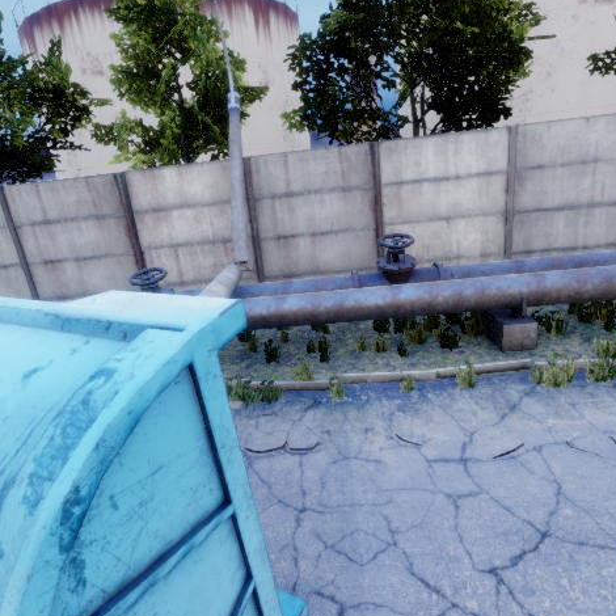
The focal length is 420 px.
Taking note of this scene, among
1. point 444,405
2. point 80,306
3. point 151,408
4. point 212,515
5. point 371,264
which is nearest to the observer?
point 151,408

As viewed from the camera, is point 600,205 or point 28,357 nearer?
point 28,357

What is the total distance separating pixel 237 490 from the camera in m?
2.49

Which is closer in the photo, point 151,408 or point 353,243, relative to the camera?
point 151,408

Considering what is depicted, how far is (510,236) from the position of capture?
9.70m

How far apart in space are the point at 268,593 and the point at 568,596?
8.14 feet

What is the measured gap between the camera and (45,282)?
405 inches

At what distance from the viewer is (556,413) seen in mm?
5750

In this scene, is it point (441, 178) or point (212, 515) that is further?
point (441, 178)

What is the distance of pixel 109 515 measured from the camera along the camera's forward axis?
1735 millimetres

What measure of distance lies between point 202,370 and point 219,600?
1407mm

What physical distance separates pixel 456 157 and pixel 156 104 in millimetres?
10400

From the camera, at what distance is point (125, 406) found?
171 cm

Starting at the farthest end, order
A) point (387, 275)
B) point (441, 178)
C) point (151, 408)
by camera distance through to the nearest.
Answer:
point (441, 178)
point (387, 275)
point (151, 408)

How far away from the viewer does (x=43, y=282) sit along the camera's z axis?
10288 mm

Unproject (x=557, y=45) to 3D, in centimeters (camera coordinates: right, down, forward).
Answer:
(3733, -3947, 6238)

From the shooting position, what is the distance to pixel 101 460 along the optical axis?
64.2 inches

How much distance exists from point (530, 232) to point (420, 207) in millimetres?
2607

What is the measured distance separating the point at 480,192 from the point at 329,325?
451cm

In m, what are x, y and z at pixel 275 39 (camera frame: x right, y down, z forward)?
(-5.85, -48.36, 73.14)

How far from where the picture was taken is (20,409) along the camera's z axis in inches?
82.8

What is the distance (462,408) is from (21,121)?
44.6ft

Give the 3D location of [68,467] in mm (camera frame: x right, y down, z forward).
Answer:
(-903, 597, 1580)
